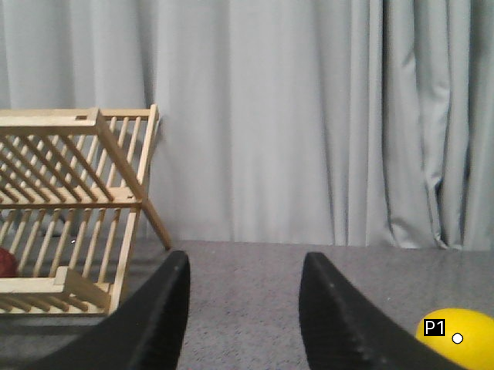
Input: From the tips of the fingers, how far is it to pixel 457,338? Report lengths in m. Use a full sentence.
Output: Pixel 457,338 sits 0.313 meters from the gripper's fingertips.
